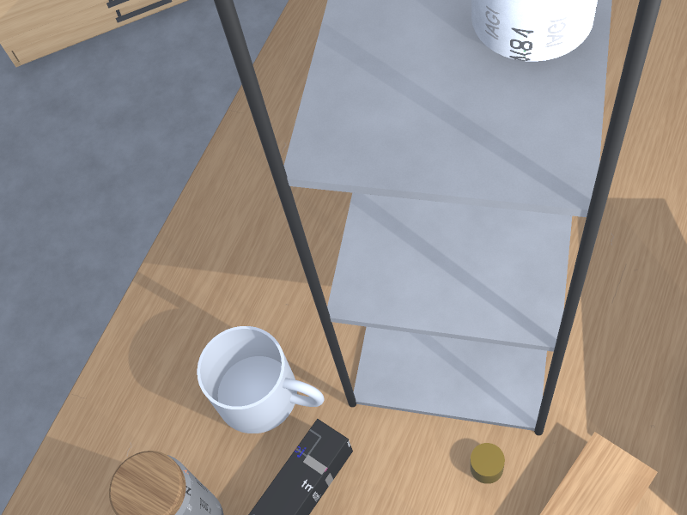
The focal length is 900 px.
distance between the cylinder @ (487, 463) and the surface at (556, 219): 24.6 cm
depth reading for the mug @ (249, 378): 92.6 cm
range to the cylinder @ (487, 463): 83.3 cm
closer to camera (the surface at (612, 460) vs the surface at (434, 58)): The surface at (434, 58)
